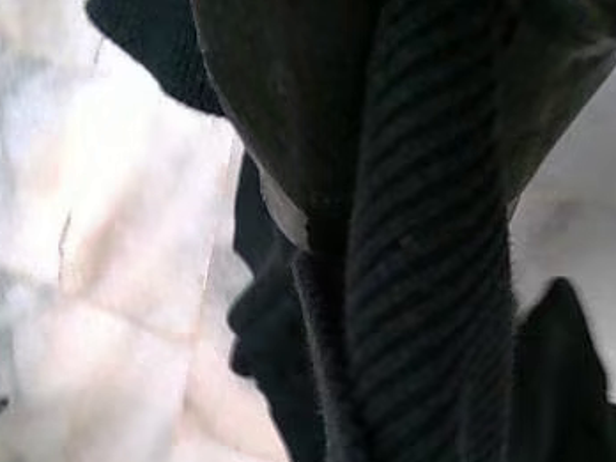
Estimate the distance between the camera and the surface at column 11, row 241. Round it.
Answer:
93 cm from the camera.
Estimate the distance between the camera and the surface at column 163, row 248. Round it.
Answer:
86 cm from the camera.
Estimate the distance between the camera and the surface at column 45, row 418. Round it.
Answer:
96 cm from the camera.
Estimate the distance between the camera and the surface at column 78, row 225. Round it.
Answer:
89 cm from the camera.
